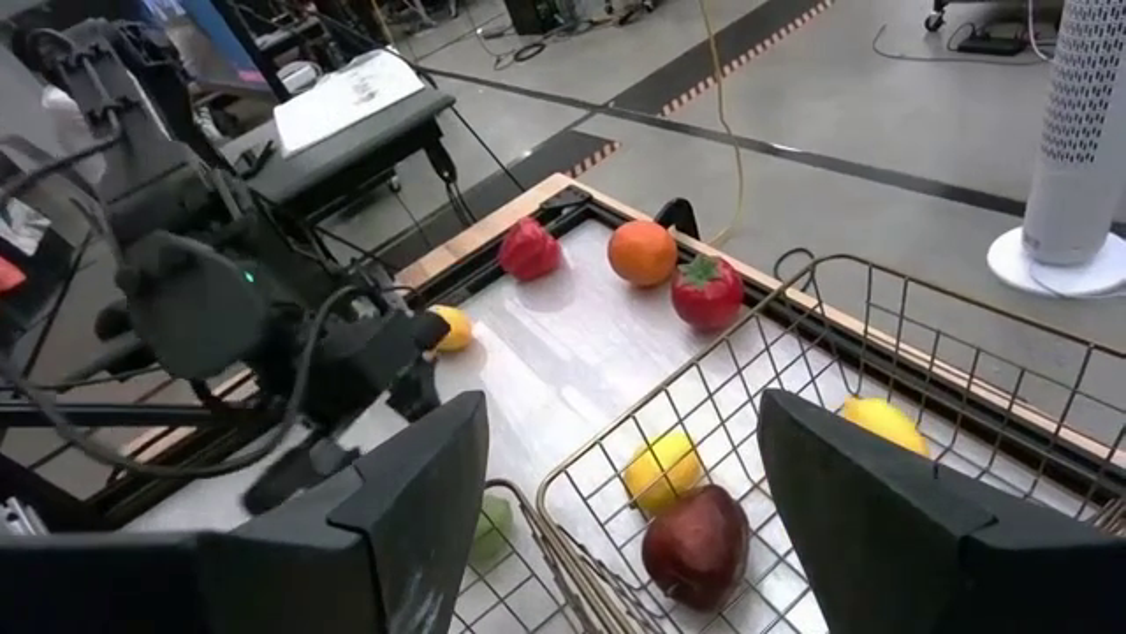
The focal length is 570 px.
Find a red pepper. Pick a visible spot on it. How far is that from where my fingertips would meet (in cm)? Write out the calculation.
Where the fingertips would meet: at (625, 419), depth ≈ 10.9 cm
Red pepper: at (706, 282), depth ≈ 55.2 cm
Ahead = object depth - fingertip depth = 55.2 - 10.9 = 44.3 cm
Right of the fingertips ≈ 12.1 cm
Down from the fingertips ≈ -5.7 cm
Straight-line distance = √(ahead² + right² + down²) = √(44.3² + 12.1² + (-5.7)²) = 46.3 cm
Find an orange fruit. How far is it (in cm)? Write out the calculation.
Pixel: (643, 245)
Edges: (609, 253), (676, 253)
Apparent span = 676 - 609 = 67 px
Physical span ≈ 7.5 cm
Depth = focal length × physical span / apparent span = 570 × 7.5 / 67 = 63.8 cm
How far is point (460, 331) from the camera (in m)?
0.70
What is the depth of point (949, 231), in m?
1.87
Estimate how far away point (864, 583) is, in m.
0.07
